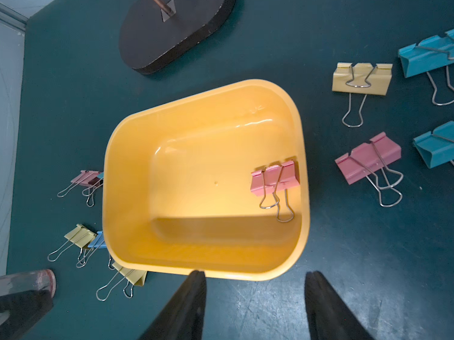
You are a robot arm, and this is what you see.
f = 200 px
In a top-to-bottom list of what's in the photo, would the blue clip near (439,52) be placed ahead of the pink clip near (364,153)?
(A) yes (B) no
(A)
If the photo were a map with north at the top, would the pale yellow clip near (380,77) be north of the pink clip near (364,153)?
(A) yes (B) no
(A)
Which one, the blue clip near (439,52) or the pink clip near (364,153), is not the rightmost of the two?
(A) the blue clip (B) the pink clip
(B)
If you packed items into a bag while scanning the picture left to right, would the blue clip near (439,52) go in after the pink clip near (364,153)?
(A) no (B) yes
(B)
